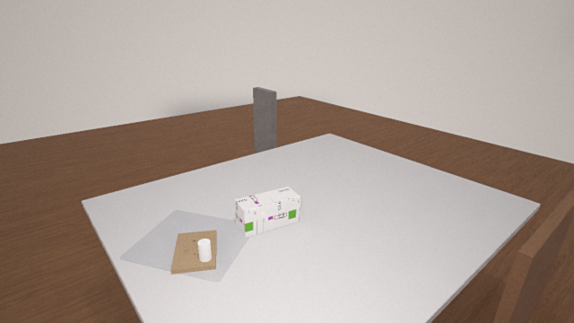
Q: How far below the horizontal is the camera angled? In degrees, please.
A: ~23 degrees
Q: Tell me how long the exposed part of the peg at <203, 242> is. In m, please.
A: ~0.06 m
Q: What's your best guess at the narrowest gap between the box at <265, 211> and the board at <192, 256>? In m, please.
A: ~0.08 m
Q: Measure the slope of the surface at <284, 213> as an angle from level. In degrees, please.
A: ~90 degrees
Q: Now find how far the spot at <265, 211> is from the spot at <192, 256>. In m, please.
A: ~0.26 m
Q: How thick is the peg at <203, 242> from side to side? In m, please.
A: ~0.03 m
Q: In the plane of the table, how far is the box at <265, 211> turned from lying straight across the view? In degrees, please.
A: ~29 degrees
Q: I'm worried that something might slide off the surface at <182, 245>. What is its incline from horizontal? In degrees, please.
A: ~0 degrees
